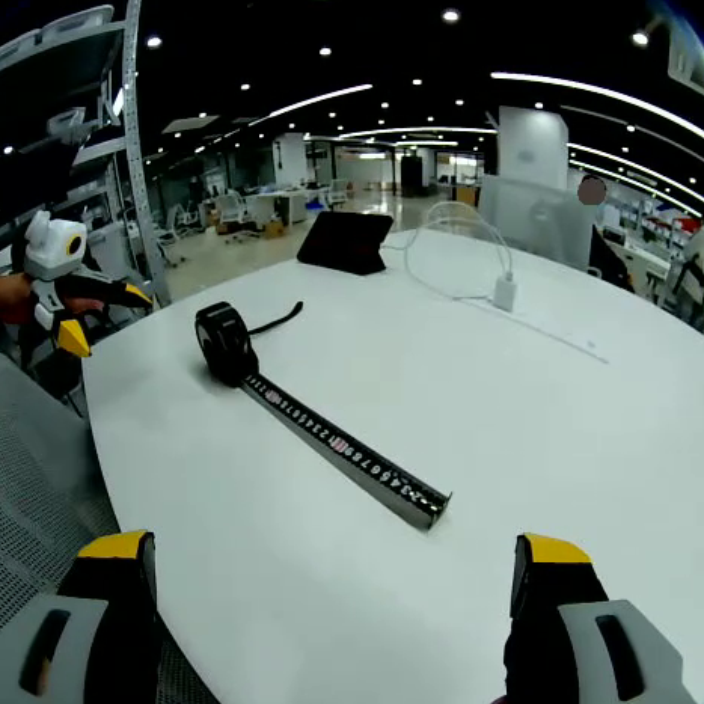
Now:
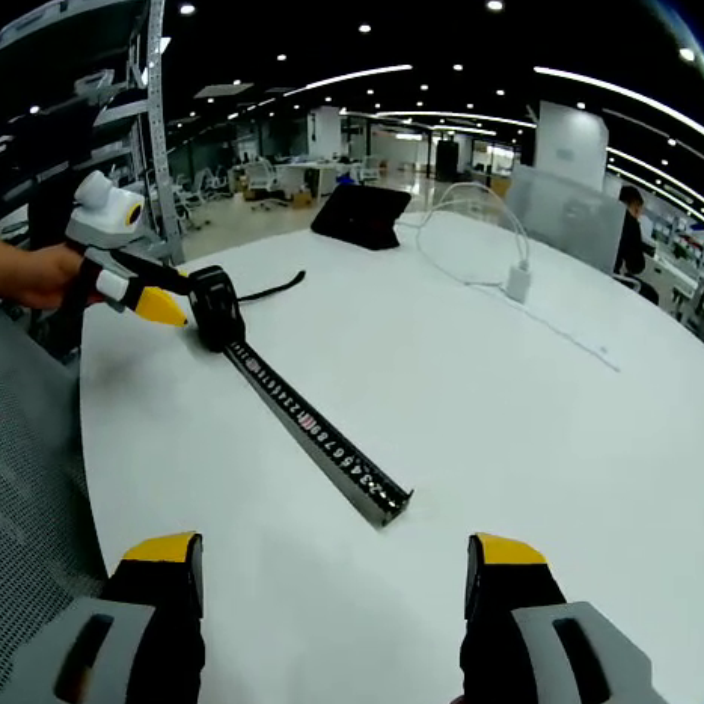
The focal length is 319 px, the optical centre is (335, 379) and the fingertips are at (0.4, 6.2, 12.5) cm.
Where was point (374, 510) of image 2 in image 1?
[419, 515]
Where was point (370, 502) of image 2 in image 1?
[413, 509]
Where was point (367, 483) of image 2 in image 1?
[407, 492]
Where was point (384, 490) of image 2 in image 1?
[425, 497]
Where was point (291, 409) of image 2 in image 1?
[321, 435]
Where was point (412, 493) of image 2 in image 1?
[450, 495]
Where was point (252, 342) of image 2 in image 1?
[267, 375]
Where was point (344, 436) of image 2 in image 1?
[378, 453]
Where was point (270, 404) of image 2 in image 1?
[298, 432]
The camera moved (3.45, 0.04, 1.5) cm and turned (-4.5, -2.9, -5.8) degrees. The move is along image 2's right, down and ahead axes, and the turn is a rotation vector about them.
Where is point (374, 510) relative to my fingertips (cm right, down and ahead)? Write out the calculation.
Match in image 1: (419, 515)
Lens distortion: too large to triangulate
Depth ≈ 19.5 cm
Right of the camera ≈ 2.5 cm
Down from the camera ≈ 8.5 cm
Offset = (right, down, depth) − fingertips = (2.5, 8.5, 19.5) − (0.4, 6.2, 12.5) = (2.1, 2.3, 7.0) cm
Would the fingertips close on that exact spot? no
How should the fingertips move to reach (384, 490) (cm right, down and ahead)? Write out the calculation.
Match in image 1: (425, 497)
Lens distortion: too large to triangulate
Depth ≈ 20.1 cm
Right of the camera ≈ 3.3 cm
Down from the camera ≈ 7.4 cm
Offset = (right, down, depth) − fingertips = (3.3, 7.4, 20.1) − (0.4, 6.2, 12.5) = (2.9, 1.2, 7.6) cm
Would the fingertips close on that exact spot? no
